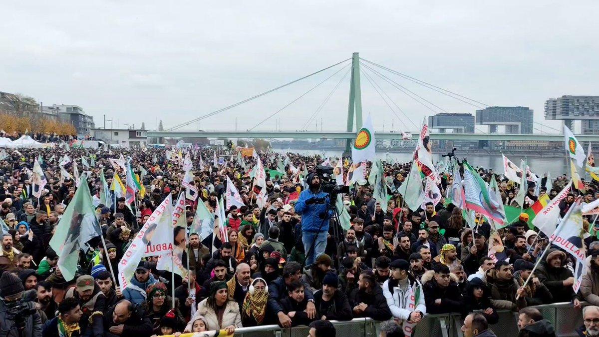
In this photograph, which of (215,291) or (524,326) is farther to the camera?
(215,291)

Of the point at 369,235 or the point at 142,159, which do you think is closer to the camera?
the point at 369,235

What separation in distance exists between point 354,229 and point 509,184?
32.3 ft

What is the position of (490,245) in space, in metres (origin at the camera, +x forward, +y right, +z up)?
(7.44, 2.39, -0.96)

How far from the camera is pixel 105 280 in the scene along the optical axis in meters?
5.55

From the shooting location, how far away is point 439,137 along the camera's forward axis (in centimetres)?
5606

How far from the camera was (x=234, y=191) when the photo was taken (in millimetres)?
11297

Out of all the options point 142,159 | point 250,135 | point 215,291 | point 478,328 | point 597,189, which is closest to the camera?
point 478,328

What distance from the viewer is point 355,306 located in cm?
551

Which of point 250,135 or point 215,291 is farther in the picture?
point 250,135

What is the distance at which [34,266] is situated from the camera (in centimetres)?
795

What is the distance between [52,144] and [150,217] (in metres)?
50.3

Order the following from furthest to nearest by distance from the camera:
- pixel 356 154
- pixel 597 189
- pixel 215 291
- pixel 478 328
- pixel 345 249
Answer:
pixel 597 189, pixel 356 154, pixel 345 249, pixel 215 291, pixel 478 328

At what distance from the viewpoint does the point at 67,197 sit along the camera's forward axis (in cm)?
1290

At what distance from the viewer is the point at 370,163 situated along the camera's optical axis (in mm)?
30328

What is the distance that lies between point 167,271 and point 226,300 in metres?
1.46

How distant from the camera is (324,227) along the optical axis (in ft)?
24.0

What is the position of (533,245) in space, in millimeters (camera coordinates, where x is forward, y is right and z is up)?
(8266, 3247, -1074)

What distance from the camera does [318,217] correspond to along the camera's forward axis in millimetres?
7230

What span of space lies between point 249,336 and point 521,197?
867 centimetres

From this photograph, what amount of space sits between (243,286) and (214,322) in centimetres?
80

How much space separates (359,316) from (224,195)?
774 centimetres

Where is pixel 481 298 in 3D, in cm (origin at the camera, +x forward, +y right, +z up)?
(559, 171, -122)
